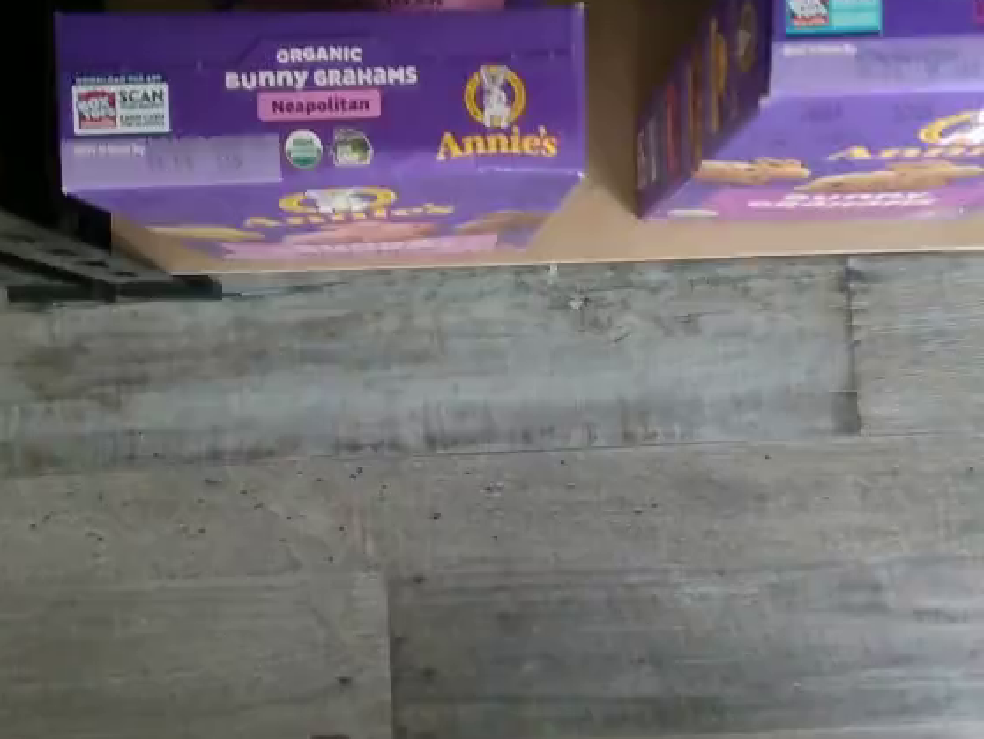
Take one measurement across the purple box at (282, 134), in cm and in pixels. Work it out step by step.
Physical size ≈ 13.4 cm
Edges: (62, 138), (584, 130)
Size in pixels = √((584 - 62)² + (138 - 130)²) = 522 px
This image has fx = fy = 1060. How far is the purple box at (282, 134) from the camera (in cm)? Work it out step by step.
Distance = focal length × physical size / size in pixels = 1060 × 13.4 / 522 = 27.2 cm
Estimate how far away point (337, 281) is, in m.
0.55
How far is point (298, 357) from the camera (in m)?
0.55
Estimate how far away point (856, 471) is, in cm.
53.5
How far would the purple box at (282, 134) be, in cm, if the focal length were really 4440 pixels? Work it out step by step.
Distance = focal length × physical size / size in pixels = 4440 × 13.4 / 522 = 114.0 cm
